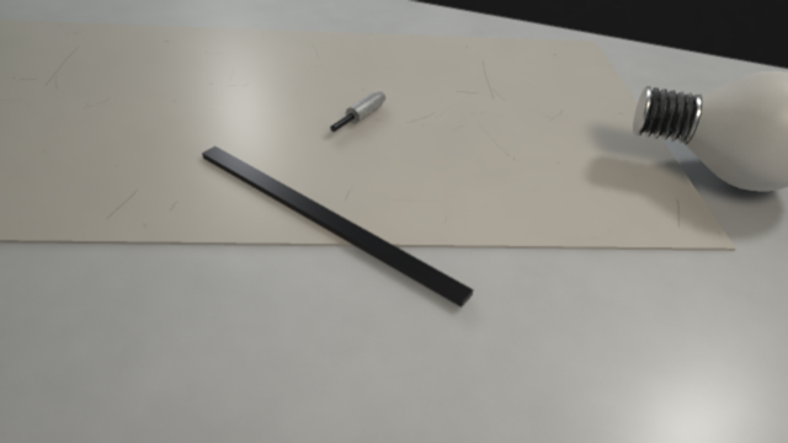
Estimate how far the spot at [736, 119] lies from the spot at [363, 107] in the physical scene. 7.4 inches
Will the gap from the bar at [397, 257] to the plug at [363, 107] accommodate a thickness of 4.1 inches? Nope
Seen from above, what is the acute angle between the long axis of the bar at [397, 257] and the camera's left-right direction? 37°
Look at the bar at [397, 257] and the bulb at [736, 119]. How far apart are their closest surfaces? 5.2 inches
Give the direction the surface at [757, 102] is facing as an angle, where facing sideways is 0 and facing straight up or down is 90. 47°
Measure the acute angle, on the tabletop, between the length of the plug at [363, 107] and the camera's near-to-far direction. 31°
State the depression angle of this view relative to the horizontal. 41°
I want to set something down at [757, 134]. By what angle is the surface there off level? 68°
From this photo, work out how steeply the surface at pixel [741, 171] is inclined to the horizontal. 71°
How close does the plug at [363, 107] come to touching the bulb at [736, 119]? 5.4 inches
